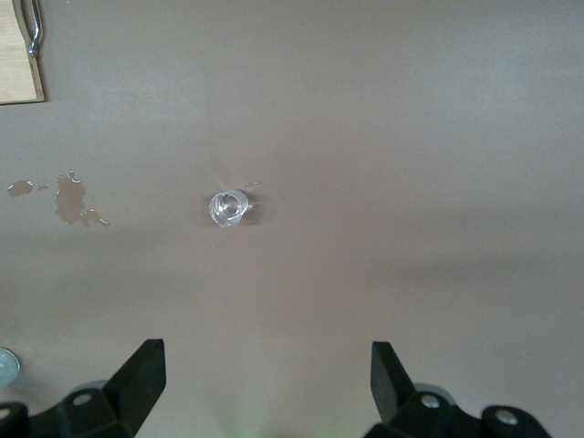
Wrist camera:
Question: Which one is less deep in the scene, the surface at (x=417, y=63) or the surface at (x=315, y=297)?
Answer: Of the surface at (x=417, y=63) and the surface at (x=315, y=297), the camera is closer to the surface at (x=417, y=63).

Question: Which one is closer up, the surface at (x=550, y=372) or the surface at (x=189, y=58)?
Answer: Measured from the camera, the closer of the surface at (x=550, y=372) and the surface at (x=189, y=58) is the surface at (x=189, y=58).

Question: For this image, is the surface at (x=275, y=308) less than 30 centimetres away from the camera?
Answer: no

